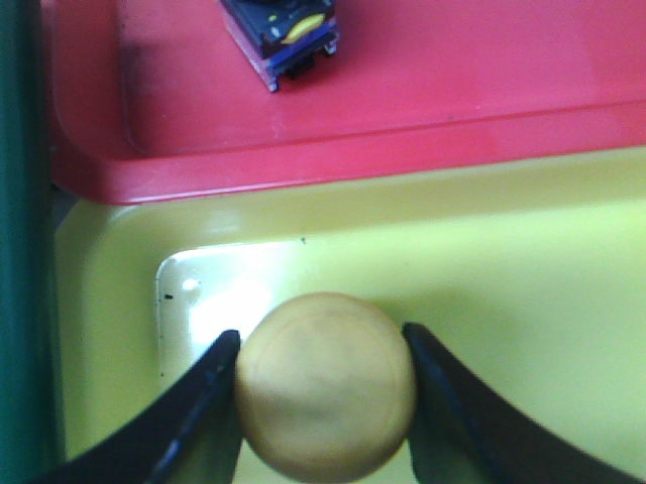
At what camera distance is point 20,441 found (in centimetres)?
10.9

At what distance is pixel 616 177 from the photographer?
0.563 ft

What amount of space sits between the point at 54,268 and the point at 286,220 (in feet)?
0.240

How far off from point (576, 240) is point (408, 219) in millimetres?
63

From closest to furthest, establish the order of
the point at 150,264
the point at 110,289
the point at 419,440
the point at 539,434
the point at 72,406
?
the point at 539,434 → the point at 419,440 → the point at 72,406 → the point at 110,289 → the point at 150,264

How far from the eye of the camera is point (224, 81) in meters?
0.193

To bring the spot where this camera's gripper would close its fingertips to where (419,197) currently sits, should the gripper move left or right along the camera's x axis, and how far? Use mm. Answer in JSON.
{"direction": "right", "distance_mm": 31}

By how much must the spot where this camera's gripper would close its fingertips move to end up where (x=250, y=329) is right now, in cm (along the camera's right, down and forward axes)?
(-2.8, 0.4, 6.2)

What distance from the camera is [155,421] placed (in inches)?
3.01

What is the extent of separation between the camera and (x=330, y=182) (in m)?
0.156

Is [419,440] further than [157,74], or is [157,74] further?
[157,74]

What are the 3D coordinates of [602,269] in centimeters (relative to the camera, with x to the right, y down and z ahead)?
(10.3, 1.4, 18.2)

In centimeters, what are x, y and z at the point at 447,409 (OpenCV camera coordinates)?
(2.1, 2.9, 8.1)

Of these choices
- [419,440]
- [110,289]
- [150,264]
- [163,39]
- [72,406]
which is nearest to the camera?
[419,440]

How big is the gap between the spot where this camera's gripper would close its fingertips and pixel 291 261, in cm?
7.0

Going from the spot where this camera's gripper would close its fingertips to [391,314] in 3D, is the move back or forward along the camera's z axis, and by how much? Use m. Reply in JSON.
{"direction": "forward", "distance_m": 0.063}

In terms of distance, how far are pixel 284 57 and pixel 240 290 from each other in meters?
0.083

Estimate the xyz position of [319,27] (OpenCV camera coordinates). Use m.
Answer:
(0.000, -0.066, 0.162)

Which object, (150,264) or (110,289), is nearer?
(110,289)

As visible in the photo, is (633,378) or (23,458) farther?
(633,378)

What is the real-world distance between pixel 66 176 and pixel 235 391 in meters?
0.089

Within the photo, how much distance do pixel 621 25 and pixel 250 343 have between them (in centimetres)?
19.4

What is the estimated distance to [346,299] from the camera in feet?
0.359

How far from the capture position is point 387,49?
0.639 feet

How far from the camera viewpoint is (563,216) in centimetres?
18.5

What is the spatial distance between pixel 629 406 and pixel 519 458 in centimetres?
14.1

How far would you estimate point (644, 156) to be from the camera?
16.0 cm
